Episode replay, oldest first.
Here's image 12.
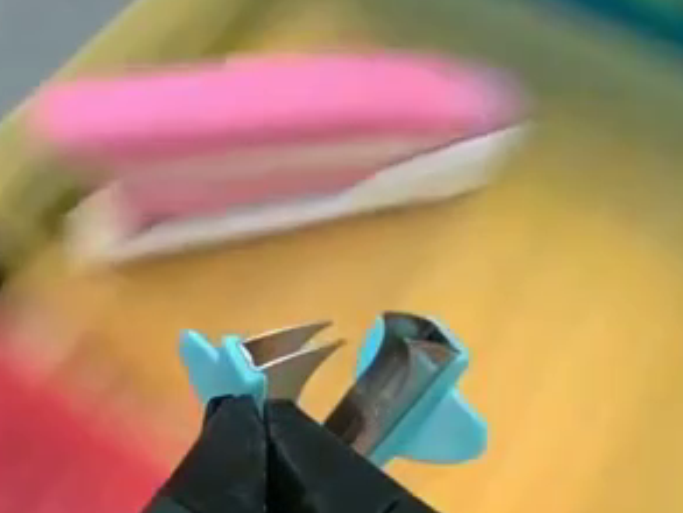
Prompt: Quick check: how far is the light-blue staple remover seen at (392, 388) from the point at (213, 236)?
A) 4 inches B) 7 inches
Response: B

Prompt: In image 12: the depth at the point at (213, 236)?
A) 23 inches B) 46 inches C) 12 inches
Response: C

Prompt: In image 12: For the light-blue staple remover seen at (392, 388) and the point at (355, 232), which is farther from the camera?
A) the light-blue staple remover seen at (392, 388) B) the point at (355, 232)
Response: B

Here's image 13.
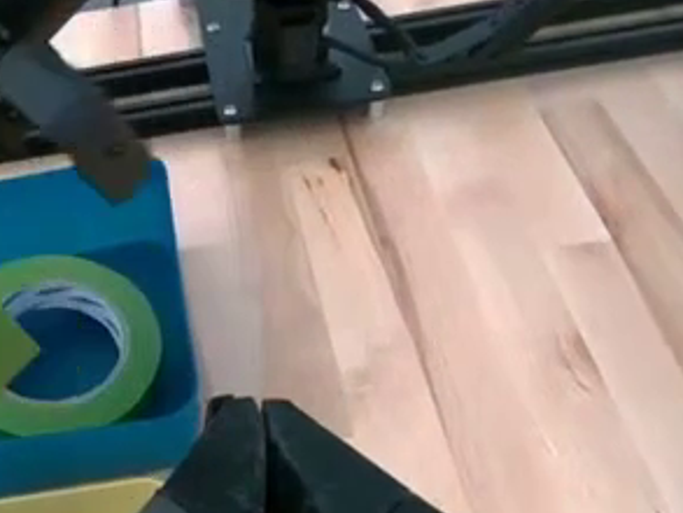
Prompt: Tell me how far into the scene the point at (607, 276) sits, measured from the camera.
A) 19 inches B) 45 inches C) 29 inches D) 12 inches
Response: A

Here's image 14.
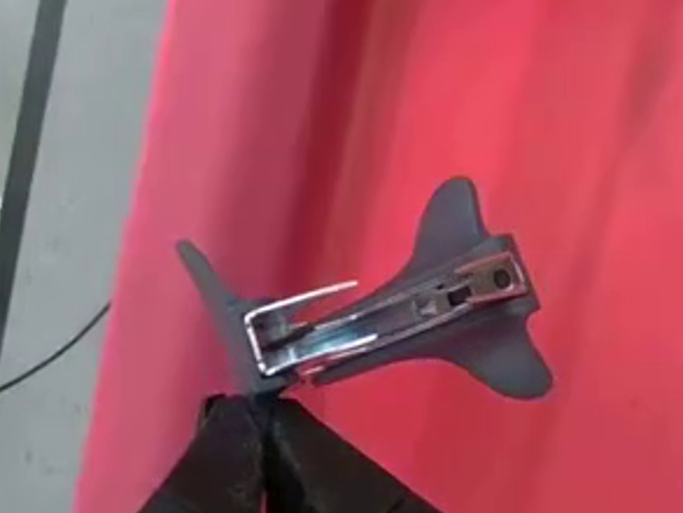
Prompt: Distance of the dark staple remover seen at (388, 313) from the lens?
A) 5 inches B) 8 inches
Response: A

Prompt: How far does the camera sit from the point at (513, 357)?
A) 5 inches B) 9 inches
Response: A

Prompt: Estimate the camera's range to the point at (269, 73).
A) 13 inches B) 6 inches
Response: B

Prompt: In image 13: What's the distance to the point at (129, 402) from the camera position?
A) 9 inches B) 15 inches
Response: B

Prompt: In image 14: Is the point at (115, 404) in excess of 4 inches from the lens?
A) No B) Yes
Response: B

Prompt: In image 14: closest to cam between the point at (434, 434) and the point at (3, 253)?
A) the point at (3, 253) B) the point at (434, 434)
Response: B

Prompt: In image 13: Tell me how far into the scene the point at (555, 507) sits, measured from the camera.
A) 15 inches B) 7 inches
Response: A

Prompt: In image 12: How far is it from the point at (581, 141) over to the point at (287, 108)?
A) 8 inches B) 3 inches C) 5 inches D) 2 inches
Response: C

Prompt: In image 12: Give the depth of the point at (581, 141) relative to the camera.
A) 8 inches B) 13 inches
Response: B

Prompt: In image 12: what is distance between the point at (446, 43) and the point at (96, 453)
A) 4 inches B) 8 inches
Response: B

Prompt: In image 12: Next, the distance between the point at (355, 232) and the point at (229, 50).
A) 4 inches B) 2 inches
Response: A

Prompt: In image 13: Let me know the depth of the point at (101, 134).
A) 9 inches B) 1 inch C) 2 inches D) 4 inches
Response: A

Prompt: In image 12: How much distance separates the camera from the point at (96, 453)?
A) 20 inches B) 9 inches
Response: B

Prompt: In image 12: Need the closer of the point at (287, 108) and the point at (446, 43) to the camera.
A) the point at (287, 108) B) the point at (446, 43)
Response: A

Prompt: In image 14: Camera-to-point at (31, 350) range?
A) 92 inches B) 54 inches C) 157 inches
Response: B

